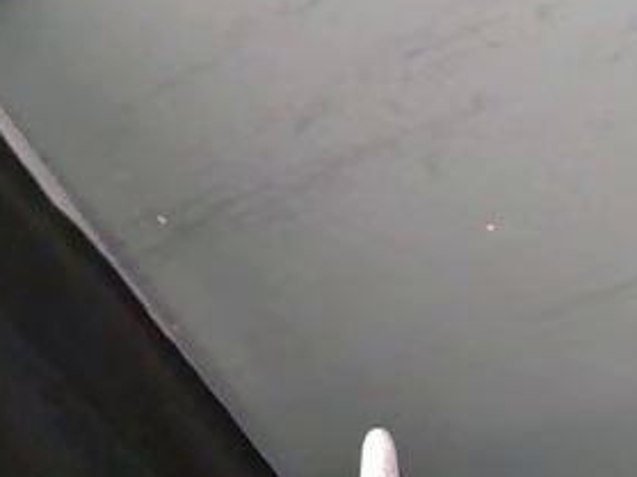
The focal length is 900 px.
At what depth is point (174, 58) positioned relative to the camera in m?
0.811

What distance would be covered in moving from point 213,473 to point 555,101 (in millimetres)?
569

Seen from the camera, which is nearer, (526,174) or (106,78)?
(526,174)

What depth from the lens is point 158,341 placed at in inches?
38.32

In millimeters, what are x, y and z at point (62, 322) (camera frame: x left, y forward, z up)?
(270, 957, -89)

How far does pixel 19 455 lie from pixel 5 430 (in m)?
0.030

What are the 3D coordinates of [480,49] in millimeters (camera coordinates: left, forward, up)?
(-124, 680, 145)

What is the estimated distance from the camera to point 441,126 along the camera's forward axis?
2.392ft

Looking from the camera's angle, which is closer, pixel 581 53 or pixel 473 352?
pixel 581 53

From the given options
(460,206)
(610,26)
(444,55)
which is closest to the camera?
(610,26)

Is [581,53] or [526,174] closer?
[581,53]

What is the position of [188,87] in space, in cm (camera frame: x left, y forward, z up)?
(11.9, 82.2, 13.9)

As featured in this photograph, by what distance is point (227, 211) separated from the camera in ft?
2.882

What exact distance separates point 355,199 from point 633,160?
24.4 cm

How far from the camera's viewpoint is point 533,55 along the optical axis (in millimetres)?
665

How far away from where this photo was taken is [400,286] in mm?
833

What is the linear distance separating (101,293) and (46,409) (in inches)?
5.37

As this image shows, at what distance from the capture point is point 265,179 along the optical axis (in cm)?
83.6

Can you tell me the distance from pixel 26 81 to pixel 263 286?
32.0 cm

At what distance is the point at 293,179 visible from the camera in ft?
2.697

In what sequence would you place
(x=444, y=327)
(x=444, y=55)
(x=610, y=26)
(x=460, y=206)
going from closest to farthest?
1. (x=610, y=26)
2. (x=444, y=55)
3. (x=460, y=206)
4. (x=444, y=327)

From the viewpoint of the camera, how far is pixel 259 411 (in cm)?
101.1

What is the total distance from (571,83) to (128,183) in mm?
464
